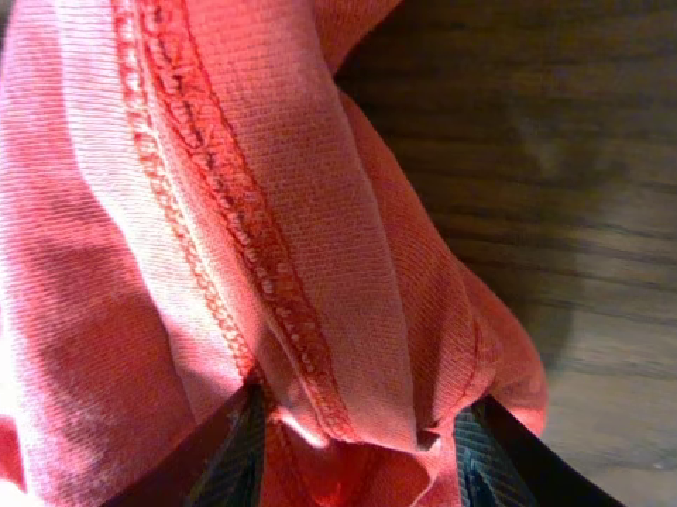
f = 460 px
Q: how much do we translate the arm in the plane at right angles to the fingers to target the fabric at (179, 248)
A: 3.2 cm left; 3.7 cm up
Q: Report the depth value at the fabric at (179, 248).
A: 8.3 cm
